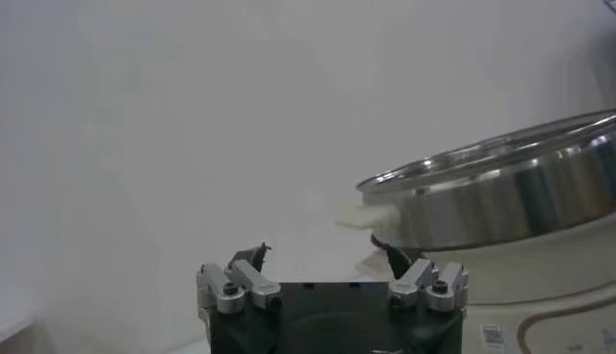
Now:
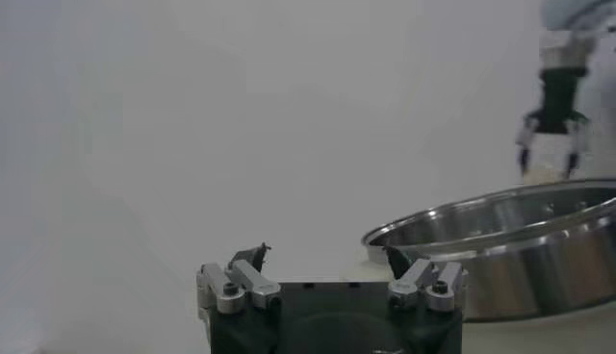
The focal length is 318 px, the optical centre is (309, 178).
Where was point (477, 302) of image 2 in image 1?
[471, 228]
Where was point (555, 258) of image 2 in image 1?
[549, 180]
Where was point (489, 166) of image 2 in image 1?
[482, 123]
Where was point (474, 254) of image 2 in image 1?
[468, 181]
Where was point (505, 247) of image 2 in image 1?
[499, 171]
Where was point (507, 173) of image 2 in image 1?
[500, 129]
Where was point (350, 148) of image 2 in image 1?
[343, 106]
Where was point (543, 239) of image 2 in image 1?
[537, 161]
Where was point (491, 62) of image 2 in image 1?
[485, 15]
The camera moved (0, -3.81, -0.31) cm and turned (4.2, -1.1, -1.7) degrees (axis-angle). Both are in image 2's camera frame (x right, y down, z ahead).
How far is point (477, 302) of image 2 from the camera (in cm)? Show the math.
Match in image 1: (471, 228)
Lens distortion: small
With the camera's turn undone = (471, 228) rotated by (-4.2, 1.1, 1.7) degrees = (479, 258)
Disparity in y = 258 - 302 = -44 px
Pixels from centre = 258 - 178 = 80 px
Depth = (focal length × move down - pixels from centre × move ahead) / disparity = (318 × (-3.81) - 80 × (-0.31)) / (-44) = (-1211.58 - (-24.8)) / (-44) = -1186.78 / (-44) = 27.0 cm
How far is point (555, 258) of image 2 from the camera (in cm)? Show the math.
Match in image 1: (549, 180)
Lens distortion: small
With the camera's turn undone = (549, 180) rotated by (-4.2, 1.1, 1.7) degrees = (559, 211)
Disparity in y = 211 - 258 = -47 px
Pixels from centre = 211 - 178 = 33 px
Depth = (focal length × move down - pixels from centre × move ahead) / disparity = (318 × (-3.81) - 33 × (-0.31)) / (-47) = (-1211.58 - (-10.23)) / (-47) = -1201.35 / (-47) = 25.6 cm
